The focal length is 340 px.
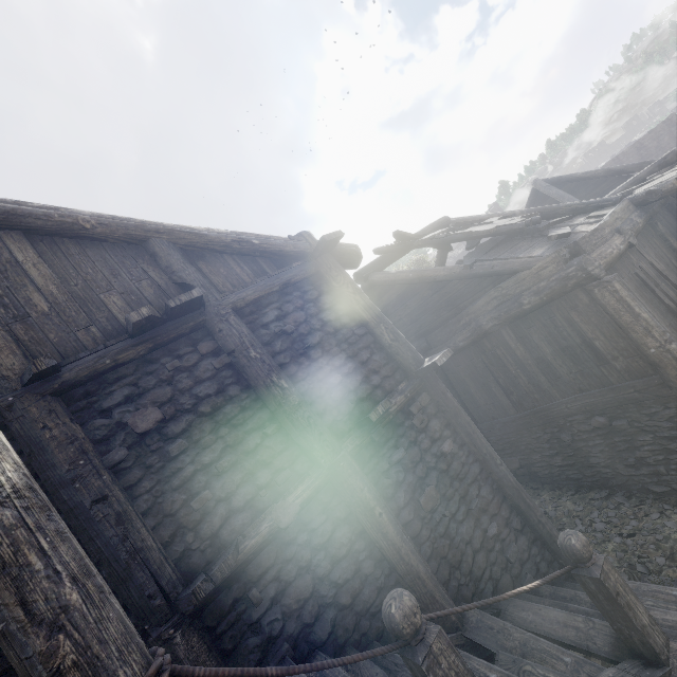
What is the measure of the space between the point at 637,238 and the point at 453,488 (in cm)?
784

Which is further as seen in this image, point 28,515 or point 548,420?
point 548,420

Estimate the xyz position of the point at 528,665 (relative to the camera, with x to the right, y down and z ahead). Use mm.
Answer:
(1929, 3327, 3439)

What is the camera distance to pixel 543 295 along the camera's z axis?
7.02 metres

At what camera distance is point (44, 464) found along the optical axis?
354 cm

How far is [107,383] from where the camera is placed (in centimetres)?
418

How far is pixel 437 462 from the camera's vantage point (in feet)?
18.5

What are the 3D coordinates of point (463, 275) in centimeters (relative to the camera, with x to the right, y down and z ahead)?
(304, -153, 822)

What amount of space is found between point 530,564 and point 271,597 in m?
4.49

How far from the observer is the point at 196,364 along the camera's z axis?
4.74 metres

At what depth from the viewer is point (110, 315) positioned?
454 cm

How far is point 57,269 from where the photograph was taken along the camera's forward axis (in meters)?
4.50

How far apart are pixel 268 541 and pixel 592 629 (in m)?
3.88

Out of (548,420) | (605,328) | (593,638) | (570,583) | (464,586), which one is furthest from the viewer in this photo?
(548,420)

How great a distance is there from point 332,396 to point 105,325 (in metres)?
3.27

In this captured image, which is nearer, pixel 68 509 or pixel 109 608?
pixel 109 608

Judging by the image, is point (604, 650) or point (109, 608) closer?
point (109, 608)

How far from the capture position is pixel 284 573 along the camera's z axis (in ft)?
13.3

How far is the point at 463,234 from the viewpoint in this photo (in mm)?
8445

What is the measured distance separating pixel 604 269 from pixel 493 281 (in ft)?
6.69

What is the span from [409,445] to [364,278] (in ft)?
19.4

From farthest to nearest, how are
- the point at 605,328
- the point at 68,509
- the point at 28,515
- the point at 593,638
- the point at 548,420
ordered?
the point at 548,420 → the point at 605,328 → the point at 593,638 → the point at 68,509 → the point at 28,515

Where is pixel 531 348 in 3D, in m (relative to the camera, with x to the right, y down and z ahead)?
(4.39, 0.23, 7.69)
